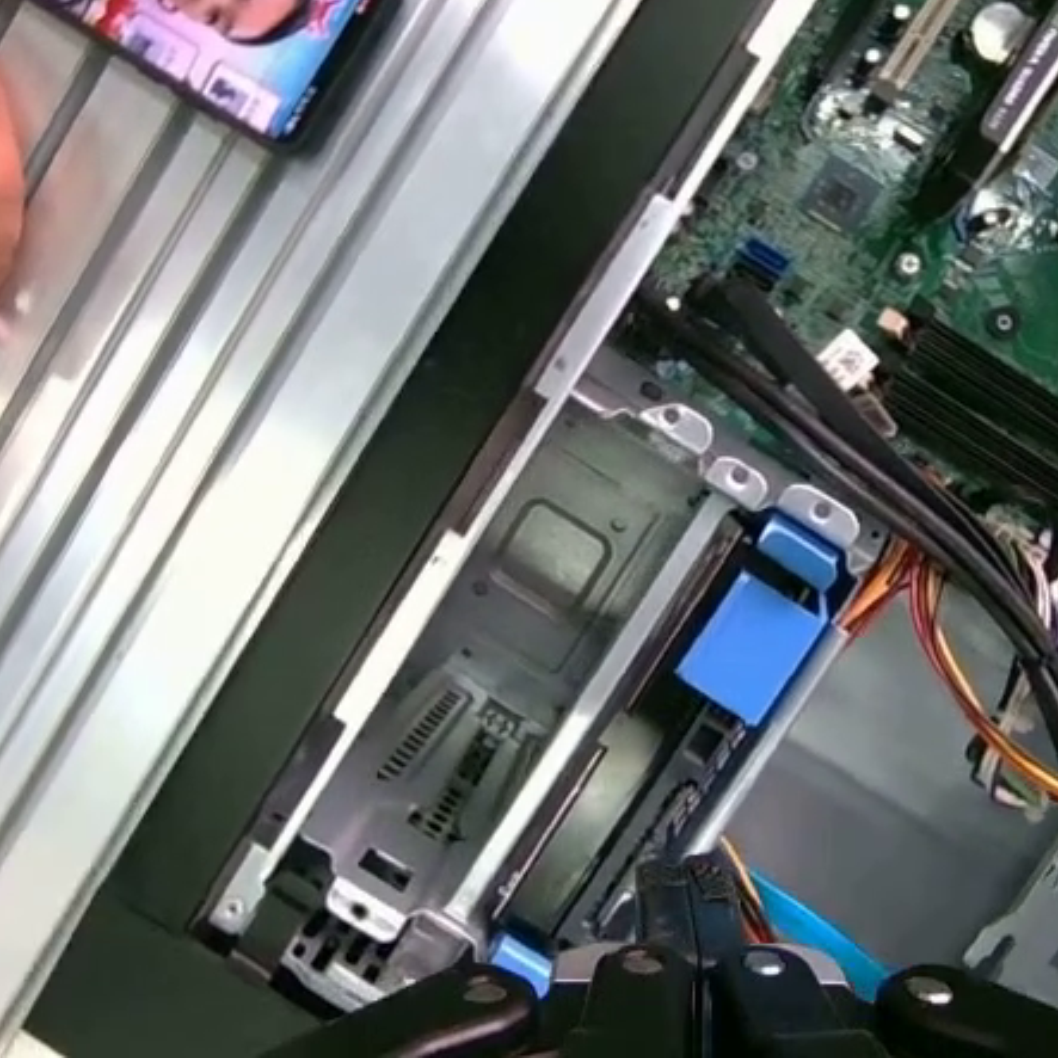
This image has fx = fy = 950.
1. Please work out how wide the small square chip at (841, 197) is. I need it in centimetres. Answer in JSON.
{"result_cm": 2.1}
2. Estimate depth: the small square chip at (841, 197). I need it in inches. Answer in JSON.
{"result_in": 12.7}
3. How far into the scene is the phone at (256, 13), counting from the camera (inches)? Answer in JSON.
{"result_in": 13.1}
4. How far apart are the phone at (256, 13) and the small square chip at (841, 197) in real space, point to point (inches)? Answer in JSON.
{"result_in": 8.6}
